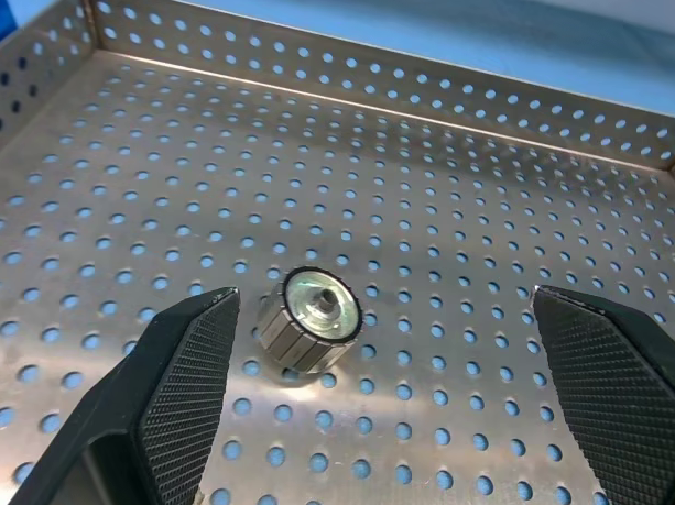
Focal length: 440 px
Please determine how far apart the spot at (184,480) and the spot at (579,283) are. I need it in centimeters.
25.4
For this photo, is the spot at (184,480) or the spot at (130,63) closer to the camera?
spot at (184,480)
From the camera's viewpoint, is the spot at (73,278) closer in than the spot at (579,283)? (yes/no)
yes
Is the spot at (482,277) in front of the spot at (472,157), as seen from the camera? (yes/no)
yes
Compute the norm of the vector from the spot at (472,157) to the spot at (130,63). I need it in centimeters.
24.8
